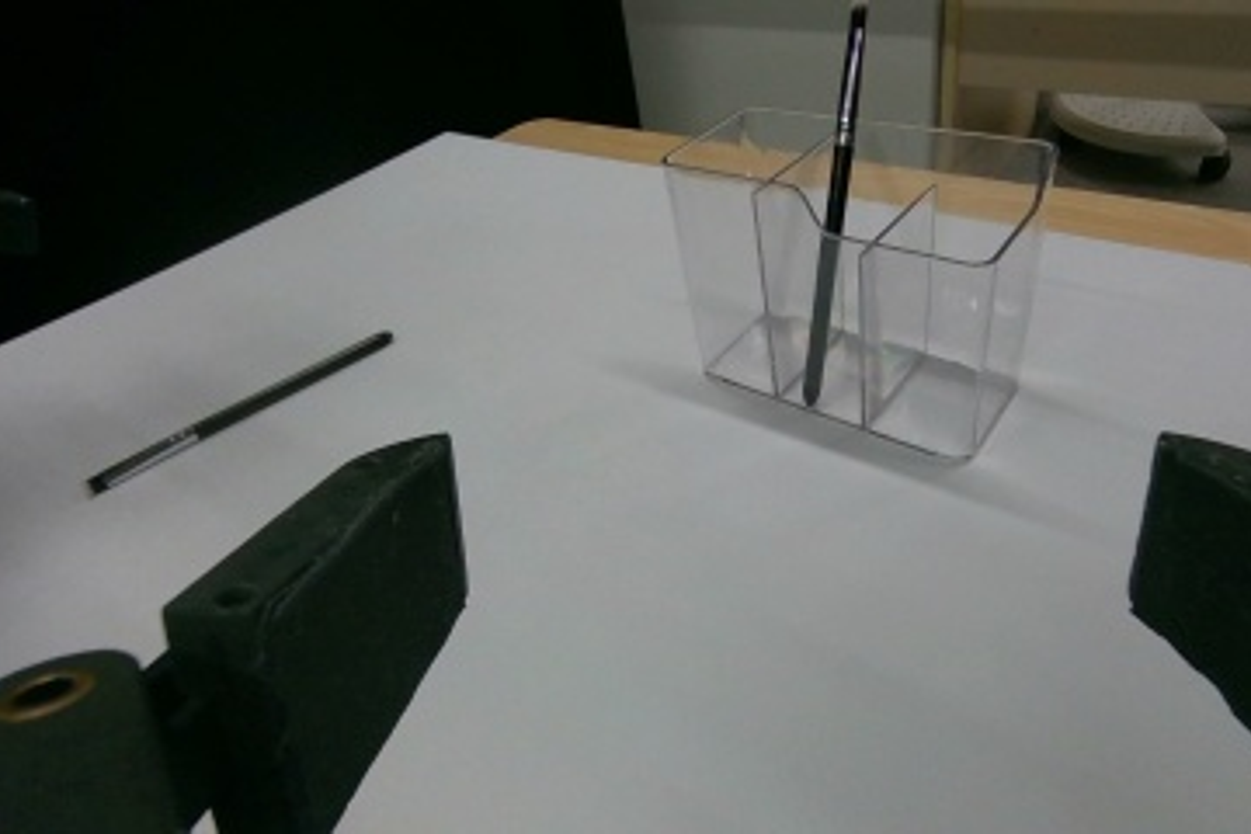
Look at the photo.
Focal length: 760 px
**Question:** Suppose you stand behind the camera facing the same way. Which shoulder, left or right, is the organizer at pixel x=901, y=321 closer to?
**Answer:** right

**Question:** Of the two upright gridlines in a rule-of-thirds overlay, which one, left or right, is closer to the organizer at pixel x=901, y=321?
**Answer:** right

